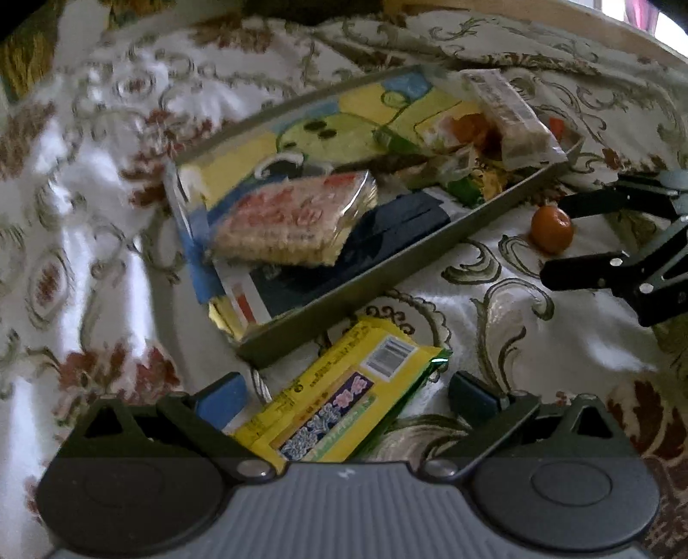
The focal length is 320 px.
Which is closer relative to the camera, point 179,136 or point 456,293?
point 456,293

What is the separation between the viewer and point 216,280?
0.613 feet

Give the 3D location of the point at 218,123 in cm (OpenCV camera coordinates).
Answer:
(-16.0, -21.6, 32.7)

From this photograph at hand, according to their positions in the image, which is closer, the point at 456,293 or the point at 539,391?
the point at 539,391

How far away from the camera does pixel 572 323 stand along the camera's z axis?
163 mm

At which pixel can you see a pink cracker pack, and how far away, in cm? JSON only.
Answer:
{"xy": [293, 219], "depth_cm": 17.9}

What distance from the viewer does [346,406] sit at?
138 millimetres

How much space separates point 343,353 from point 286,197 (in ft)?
0.358

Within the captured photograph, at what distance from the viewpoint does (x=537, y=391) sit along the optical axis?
0.471 feet

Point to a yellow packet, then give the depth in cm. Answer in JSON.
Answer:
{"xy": [344, 400], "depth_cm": 14.0}

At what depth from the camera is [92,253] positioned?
0.712ft

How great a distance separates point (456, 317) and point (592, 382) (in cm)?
9.6

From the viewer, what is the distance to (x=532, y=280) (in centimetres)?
18.1

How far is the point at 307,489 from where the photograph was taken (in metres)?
0.053

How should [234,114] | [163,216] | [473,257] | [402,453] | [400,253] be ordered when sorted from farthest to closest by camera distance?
[234,114] → [163,216] → [473,257] → [400,253] → [402,453]

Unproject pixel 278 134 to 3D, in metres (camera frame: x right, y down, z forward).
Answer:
(-0.079, -0.185, 0.319)

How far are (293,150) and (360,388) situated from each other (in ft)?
0.853

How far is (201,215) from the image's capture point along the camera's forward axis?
0.248m

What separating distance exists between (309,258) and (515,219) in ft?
0.522
